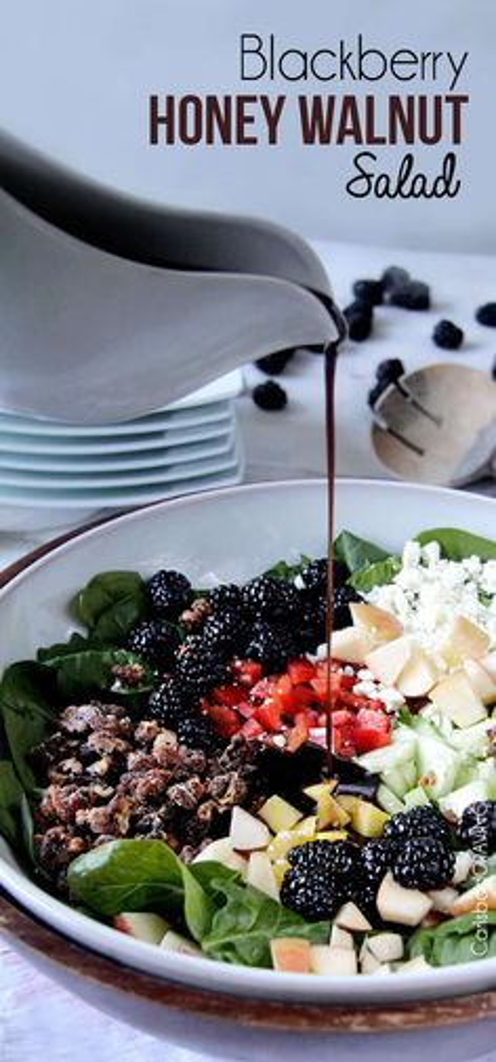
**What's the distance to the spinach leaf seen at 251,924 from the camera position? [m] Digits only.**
0.784

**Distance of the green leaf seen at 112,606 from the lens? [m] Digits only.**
0.961

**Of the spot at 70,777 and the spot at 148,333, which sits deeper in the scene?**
spot at 70,777

